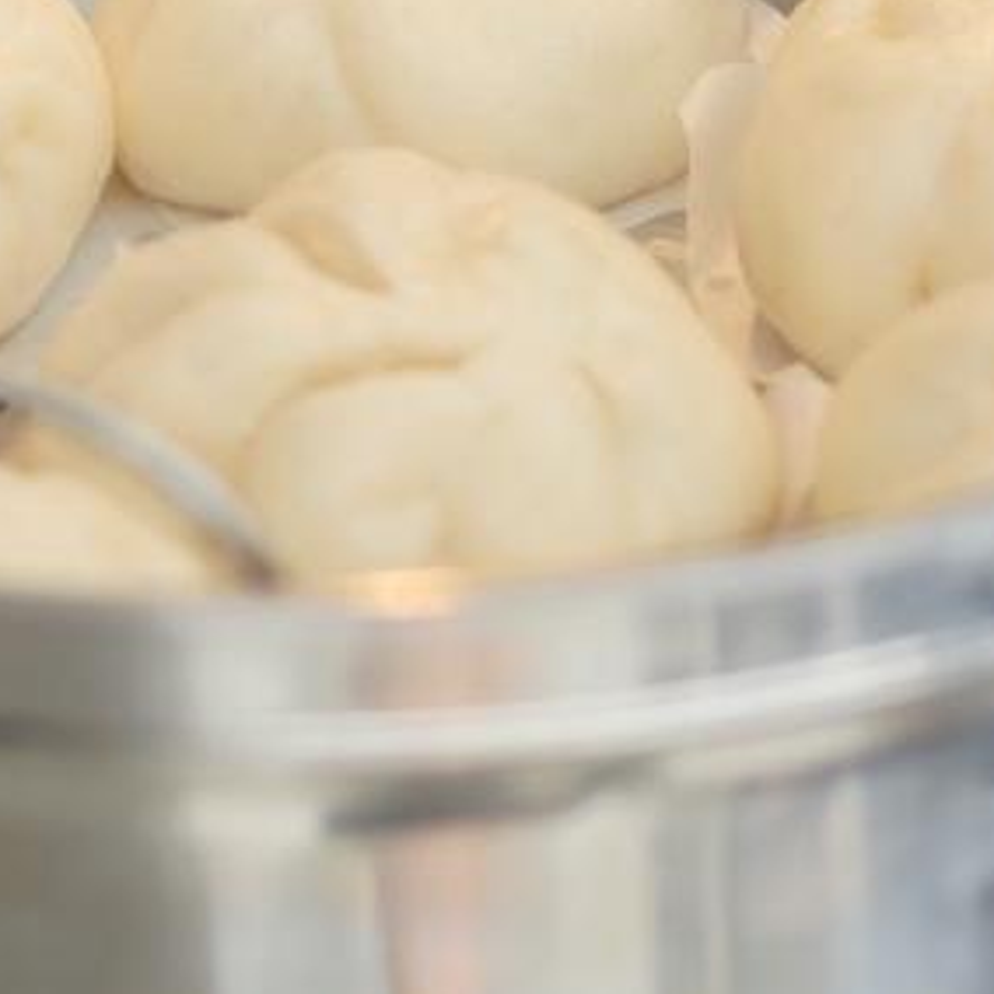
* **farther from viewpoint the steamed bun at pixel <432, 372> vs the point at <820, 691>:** steamed bun at pixel <432, 372>
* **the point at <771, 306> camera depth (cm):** 73.6
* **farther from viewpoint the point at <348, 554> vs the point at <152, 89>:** point at <152, 89>
